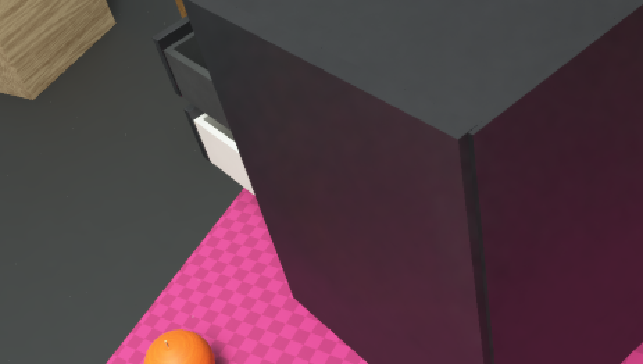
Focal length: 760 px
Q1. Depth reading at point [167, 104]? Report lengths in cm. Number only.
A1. 241.1

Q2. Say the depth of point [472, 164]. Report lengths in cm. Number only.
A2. 44.9

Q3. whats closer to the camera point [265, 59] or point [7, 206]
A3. point [265, 59]

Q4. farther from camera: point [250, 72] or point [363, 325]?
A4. point [363, 325]

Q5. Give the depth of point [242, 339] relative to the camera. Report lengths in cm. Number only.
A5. 87.1

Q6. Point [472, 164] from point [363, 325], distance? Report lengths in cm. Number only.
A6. 34.4

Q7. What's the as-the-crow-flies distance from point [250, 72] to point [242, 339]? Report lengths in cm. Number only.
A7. 37.9

